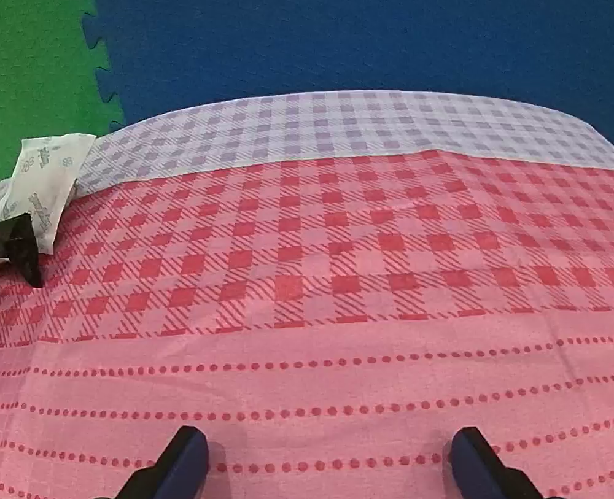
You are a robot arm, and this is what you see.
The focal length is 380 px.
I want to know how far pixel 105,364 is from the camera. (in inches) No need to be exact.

6 in.

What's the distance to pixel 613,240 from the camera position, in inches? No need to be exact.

The depth is 7 in.

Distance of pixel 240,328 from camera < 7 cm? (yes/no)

no

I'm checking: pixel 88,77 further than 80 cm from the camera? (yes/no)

no

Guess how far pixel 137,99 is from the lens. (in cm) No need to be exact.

Somewhere near 39 cm.

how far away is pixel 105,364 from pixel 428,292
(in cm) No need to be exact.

They're about 14 cm apart.

